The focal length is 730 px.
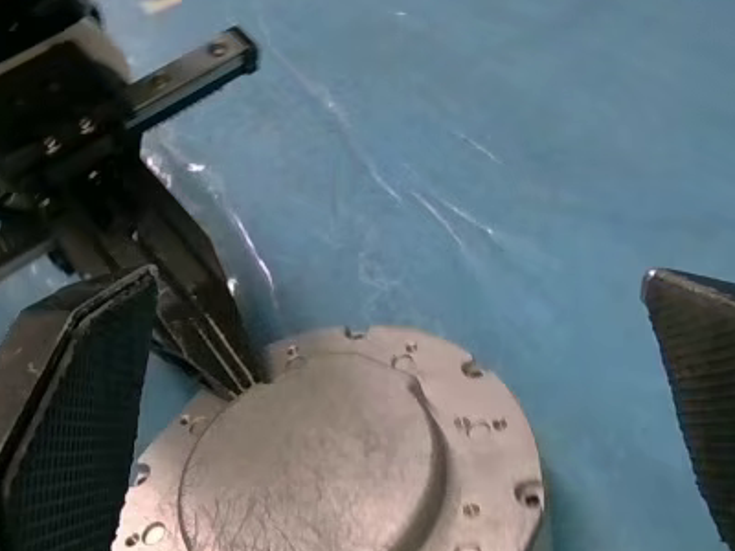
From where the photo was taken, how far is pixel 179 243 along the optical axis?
0.182 metres

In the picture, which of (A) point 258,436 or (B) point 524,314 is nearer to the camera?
(A) point 258,436

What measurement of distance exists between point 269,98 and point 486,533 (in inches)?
9.74

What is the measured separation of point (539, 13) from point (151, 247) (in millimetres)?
234

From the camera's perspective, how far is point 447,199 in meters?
0.264

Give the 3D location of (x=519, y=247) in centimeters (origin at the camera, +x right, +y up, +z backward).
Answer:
(4.9, 0.9, -24.1)

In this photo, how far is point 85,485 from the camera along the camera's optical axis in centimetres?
7.4

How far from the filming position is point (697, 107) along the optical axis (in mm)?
267

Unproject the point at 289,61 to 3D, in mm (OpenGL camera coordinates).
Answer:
(-39, 108, -359)

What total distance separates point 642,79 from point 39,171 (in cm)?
22.5

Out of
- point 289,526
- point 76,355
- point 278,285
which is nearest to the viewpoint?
point 76,355

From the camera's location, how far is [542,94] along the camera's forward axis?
0.962 ft

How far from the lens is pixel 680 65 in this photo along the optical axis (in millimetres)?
286

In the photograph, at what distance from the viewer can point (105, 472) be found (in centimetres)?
8.0

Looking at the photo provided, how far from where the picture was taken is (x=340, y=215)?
0.271m

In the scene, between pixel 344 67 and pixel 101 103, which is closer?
pixel 101 103

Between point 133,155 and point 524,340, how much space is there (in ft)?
0.403

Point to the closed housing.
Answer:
[329, 524]
